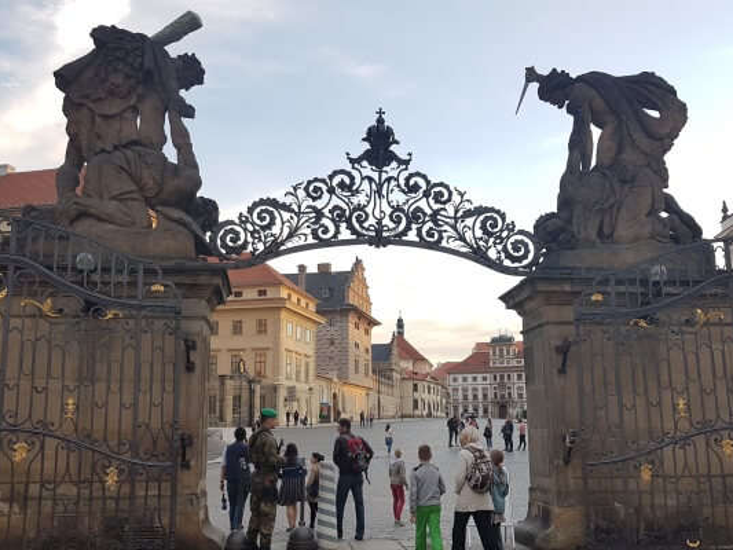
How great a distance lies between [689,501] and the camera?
7.81 m

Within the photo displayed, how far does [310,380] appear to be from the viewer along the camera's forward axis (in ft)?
249

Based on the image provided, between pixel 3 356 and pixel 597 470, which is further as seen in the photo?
pixel 597 470

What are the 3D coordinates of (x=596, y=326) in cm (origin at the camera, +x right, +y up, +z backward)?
(249, -56, -818)

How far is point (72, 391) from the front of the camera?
298 inches

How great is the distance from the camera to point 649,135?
29.3 ft

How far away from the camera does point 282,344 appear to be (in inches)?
2615

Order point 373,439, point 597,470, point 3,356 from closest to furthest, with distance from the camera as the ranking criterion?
1. point 3,356
2. point 597,470
3. point 373,439

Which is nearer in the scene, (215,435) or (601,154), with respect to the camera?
(601,154)

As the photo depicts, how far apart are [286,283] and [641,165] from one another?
60150 mm

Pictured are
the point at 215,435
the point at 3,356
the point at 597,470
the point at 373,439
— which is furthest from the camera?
the point at 373,439

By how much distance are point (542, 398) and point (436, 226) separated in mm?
2217

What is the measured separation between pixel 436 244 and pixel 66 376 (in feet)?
13.4

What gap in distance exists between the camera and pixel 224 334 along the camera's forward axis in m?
68.1

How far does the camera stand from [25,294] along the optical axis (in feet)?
24.0

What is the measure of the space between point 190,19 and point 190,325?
3.50 metres

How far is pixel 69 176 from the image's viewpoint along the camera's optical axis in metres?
8.47

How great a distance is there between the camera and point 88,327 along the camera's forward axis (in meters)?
7.65

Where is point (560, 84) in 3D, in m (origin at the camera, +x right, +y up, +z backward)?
(2.31, 2.27, -8.99)

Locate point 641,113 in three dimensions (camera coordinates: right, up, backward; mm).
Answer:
(3259, 1914, -8946)

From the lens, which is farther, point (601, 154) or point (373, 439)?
point (373, 439)

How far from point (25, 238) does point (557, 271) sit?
5.61m

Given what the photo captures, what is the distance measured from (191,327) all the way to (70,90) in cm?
300
